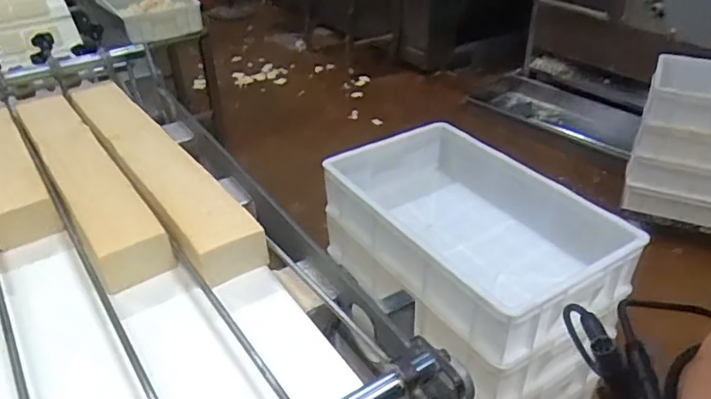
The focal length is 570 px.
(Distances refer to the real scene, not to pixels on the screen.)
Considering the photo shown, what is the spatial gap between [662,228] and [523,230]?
1.284 m

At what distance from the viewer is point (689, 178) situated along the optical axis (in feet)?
7.342

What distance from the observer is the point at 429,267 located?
118.2 centimetres

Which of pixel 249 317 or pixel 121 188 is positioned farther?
pixel 121 188

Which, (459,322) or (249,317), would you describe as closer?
(249,317)

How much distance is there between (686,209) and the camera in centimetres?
229.4

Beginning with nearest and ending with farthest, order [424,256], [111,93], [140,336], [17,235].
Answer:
[140,336]
[17,235]
[111,93]
[424,256]

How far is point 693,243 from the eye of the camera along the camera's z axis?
2.285 m

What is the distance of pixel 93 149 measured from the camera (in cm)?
82.5

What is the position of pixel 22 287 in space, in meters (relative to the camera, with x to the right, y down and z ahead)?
(-0.390, 0.103, 0.664)

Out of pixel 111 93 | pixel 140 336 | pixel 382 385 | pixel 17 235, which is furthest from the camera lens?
pixel 111 93

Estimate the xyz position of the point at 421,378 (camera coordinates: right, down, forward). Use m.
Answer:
(0.057, 0.155, 0.491)

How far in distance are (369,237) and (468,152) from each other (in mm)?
401

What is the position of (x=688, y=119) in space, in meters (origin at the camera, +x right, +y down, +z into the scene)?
(1.241, -0.298, 2.111)

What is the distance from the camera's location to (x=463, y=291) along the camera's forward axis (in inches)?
45.75

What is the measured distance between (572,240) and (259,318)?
888 millimetres

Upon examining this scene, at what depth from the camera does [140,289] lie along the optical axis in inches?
25.13

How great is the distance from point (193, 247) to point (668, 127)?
6.810 feet

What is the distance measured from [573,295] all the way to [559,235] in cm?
18.5

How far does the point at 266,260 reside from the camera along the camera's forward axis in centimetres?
66.9

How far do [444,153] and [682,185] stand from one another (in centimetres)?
128.5

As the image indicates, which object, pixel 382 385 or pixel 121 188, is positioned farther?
pixel 121 188

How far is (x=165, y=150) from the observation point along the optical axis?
0.812 metres
